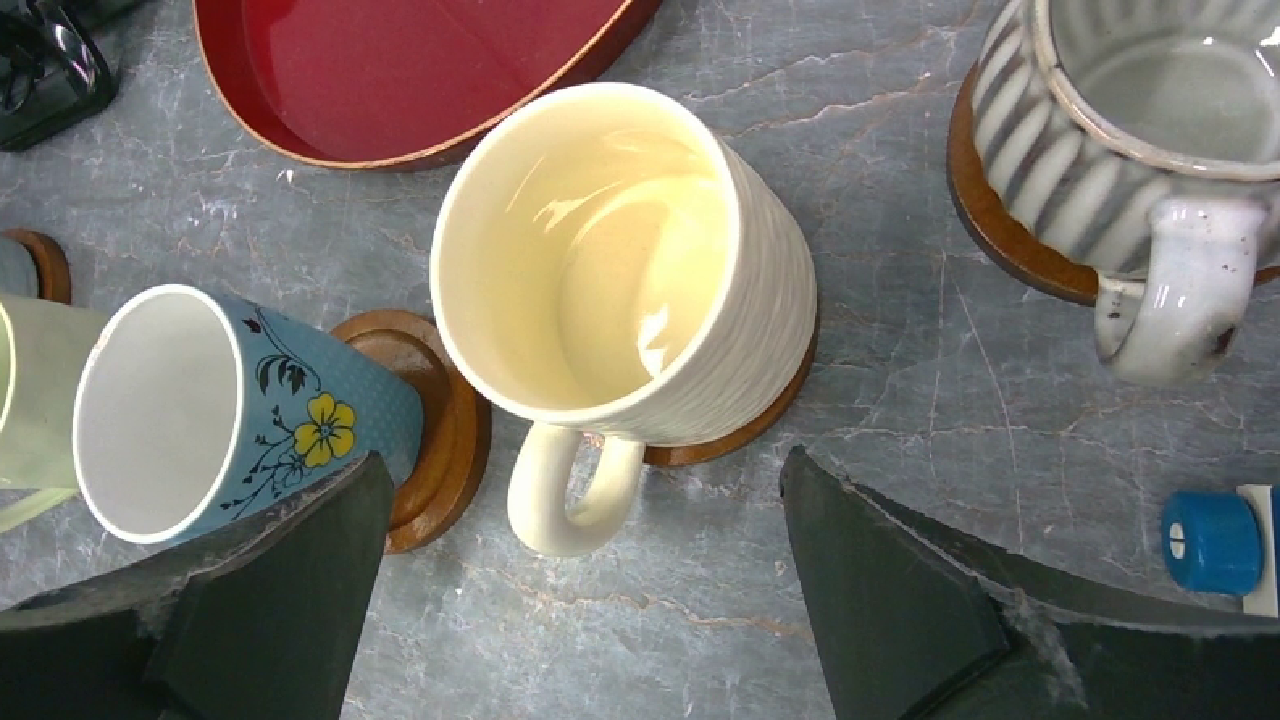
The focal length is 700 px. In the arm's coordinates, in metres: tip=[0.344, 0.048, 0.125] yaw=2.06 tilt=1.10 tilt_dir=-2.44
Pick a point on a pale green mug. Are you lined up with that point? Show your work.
Pale green mug: pixel (18, 426)
Going straight down, the gripper lands at: (711, 483)
Error right in the picture ~ -0.262 m
Error up in the picture ~ 0.024 m
Picture right, in the arm's axes = (cos(yaw), sin(yaw)) = (cos(2.06), sin(2.06)) = (-0.470, 0.883)
Picture up, in the arm's axes = (-sin(yaw), cos(yaw)) = (-0.883, -0.470)
Move = error right * picture right + error up * picture up = -0.262 * (-0.470, 0.883) + 0.024 * (-0.883, -0.470) = (0.102, -0.243) m
Goal = tip + move = (0.344, 0.048) + (0.102, -0.243) = (0.446, -0.195) m
Length of the move = sqrt(0.102**2 + (-0.243)**2) = 0.264 m
Lined up (within 0.02 m)? 0.264 >= 0.02, so no
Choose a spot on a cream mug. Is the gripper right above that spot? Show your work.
Cream mug: pixel (622, 267)
Going straight down, the gripper lands at: (711, 483)
Error right in the picture ~ -0.026 m
Error up in the picture ~ 0.079 m
Picture right, in the arm's axes = (cos(yaw), sin(yaw)) = (cos(2.06), sin(2.06)) = (-0.470, 0.883)
Picture up, in the arm's axes = (-sin(yaw), cos(yaw)) = (-0.883, -0.470)
Move = error right * picture right + error up * picture up = -0.026 * (-0.470, 0.883) + 0.079 * (-0.883, -0.470) = (-0.058, -0.060) m
Goal = tip + move = (0.344, 0.048) + (-0.058, -0.060) = (0.286, -0.012) m
Length of the move = sqrt((-0.058)**2 + (-0.060)**2) = 0.083 m
Lined up (within 0.02 m)? 0.083 >= 0.02, so no
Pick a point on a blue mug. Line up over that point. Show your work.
Blue mug: pixel (175, 391)
Going straight down, the gripper lands at: (711, 483)
Error right in the picture ~ -0.174 m
Error up in the picture ~ 0.033 m
Picture right, in the arm's axes = (cos(yaw), sin(yaw)) = (cos(2.06), sin(2.06)) = (-0.470, 0.883)
Picture up, in the arm's axes = (-sin(yaw), cos(yaw)) = (-0.883, -0.470)
Move = error right * picture right + error up * picture up = -0.174 * (-0.470, 0.883) + 0.033 * (-0.883, -0.470) = (0.053, -0.169) m
Goal = tip + move = (0.344, 0.048) + (0.053, -0.169) = (0.397, -0.121) m
Length of the move = sqrt(0.053**2 + (-0.169)**2) = 0.177 m
Lined up already (within 0.02 m)? 0.177 >= 0.02, so no
